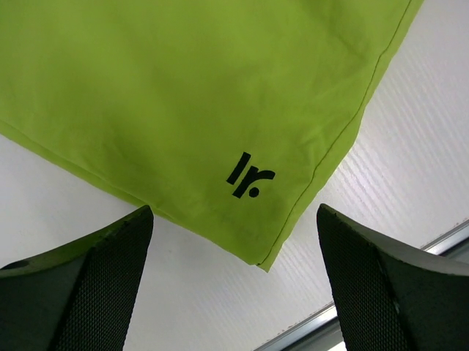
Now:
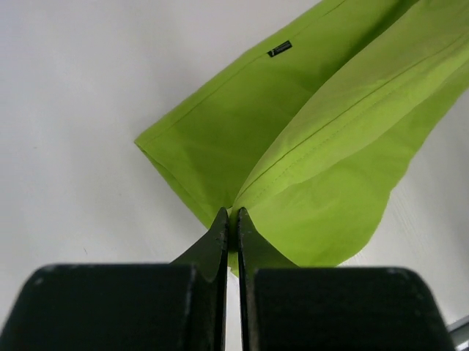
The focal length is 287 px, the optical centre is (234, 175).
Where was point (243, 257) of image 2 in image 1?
on the gripper
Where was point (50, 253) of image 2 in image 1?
out of view
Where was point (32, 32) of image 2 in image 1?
out of view
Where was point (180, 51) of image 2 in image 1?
out of view
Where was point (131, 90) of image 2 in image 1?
out of view
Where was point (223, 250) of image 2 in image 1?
on the gripper
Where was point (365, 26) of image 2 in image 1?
out of view
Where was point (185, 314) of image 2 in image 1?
on the gripper
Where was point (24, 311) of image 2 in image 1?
on the gripper
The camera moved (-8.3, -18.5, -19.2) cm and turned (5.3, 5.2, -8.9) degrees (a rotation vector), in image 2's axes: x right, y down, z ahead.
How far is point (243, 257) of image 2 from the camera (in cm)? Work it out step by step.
In image 1: it moves with the camera, so can't triangulate
Depth by eye ≈ 8.4 cm
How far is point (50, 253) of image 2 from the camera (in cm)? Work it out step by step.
In image 1: out of view, so can't triangulate
Depth by eye ≈ 38.0 cm
